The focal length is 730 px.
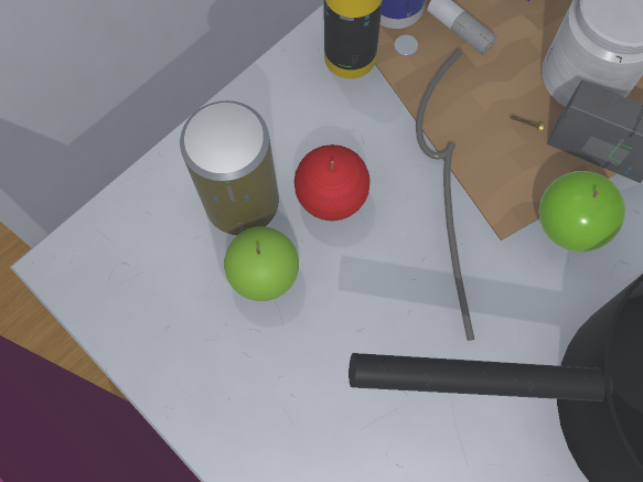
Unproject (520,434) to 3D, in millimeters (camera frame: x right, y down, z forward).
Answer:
(157, 153, 580)

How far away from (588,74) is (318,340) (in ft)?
1.040

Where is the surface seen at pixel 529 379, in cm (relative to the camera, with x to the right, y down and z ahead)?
(13.4, 8.9, 47.1)

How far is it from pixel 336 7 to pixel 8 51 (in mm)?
521

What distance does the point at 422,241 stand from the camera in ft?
2.084

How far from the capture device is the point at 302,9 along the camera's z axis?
1.400 metres

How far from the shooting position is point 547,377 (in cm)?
47.3

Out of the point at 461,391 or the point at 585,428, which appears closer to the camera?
the point at 461,391

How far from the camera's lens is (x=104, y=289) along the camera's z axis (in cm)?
62.3

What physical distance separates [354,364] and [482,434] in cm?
17.9

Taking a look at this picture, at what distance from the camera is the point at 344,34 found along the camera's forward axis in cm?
62.5

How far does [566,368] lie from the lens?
48.1 centimetres

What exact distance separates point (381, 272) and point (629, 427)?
0.755 feet

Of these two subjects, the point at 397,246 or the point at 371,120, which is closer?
the point at 397,246

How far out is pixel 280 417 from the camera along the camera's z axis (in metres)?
0.585

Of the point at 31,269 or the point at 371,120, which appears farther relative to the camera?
the point at 371,120

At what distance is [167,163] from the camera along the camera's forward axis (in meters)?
0.663
